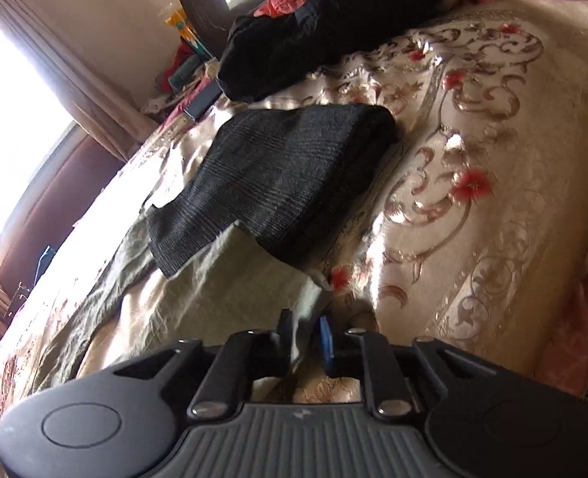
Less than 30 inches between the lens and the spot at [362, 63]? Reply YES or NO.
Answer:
YES
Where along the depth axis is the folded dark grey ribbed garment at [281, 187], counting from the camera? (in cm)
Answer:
approximately 26.1 centimetres
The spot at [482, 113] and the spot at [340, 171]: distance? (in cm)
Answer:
approximately 11.5 centimetres
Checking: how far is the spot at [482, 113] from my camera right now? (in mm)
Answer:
approximately 176 millimetres
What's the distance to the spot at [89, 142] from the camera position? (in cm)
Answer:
approximately 178.8 centimetres
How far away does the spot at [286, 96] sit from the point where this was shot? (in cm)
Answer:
approximately 41.2 centimetres
